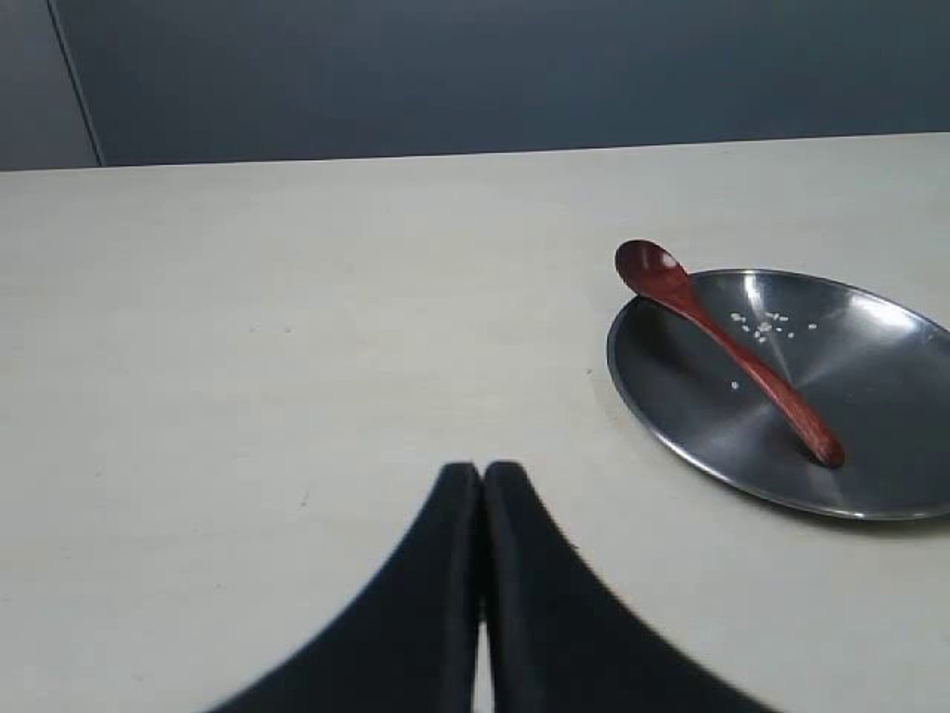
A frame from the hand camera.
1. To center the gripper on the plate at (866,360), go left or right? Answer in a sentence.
Pretty sure it's right.
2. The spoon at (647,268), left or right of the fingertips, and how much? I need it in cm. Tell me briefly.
10.5 centimetres right.
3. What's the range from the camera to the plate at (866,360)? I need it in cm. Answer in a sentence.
It's 40.8 centimetres away.
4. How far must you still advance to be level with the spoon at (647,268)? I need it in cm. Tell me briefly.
About 32.7 centimetres along the axis.
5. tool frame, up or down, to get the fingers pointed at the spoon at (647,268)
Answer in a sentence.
Go down.
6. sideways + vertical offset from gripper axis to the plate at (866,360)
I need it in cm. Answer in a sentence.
It's 21.6 centimetres right and 9.0 centimetres down in the gripper's frame.
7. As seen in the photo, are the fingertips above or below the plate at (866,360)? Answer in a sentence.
In the photo, the fingertips are below the plate at (866,360).
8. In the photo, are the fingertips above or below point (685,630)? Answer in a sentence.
In the photo, the fingertips are above point (685,630).
